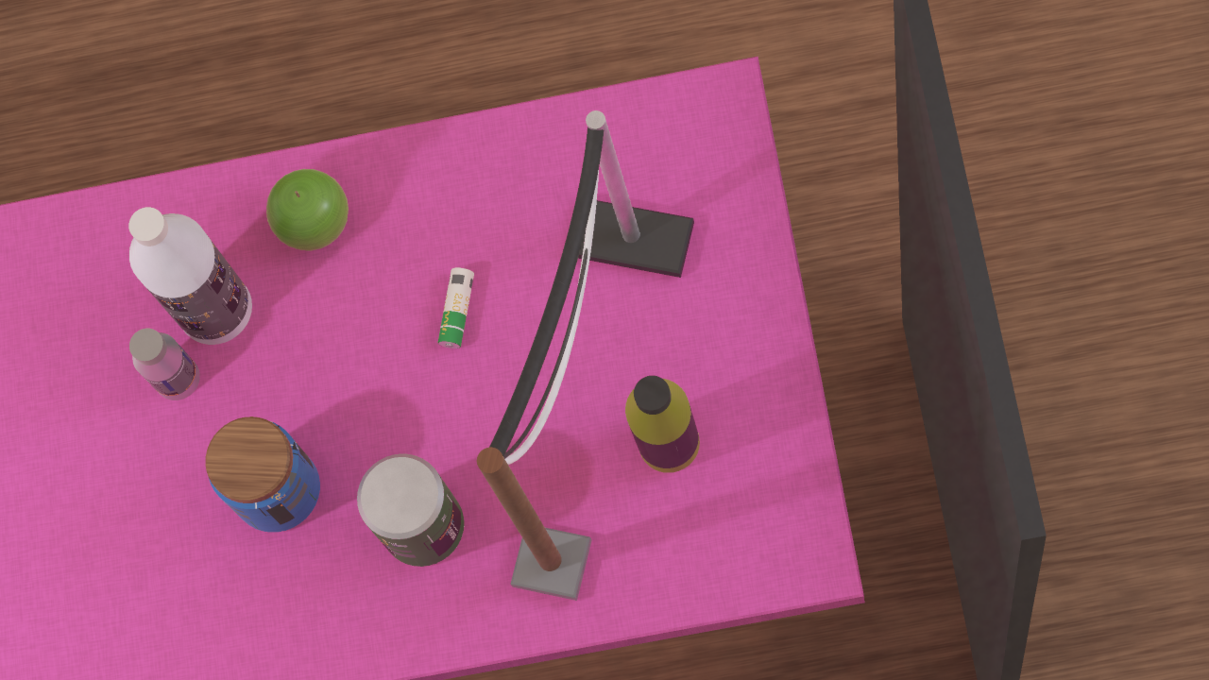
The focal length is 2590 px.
How much is the distance from the bottle near 188,276 to the spot at pixel 610,325, in feet? Leave out the unit. 1.2
please estimate depth for the jar near 262,474
Give it in feet. Leave out the unit. 7.2
distance the can near 410,510 and the jar near 262,474
Give it in feet. Leave out the unit. 0.4
Determine whether the spot at pixel 258,679 or the spot at pixel 93,84 is closer to the camera. spot at pixel 258,679
Let me know the depth of the bottle near 188,276. Give it in feet. Leave out the unit. 7.2
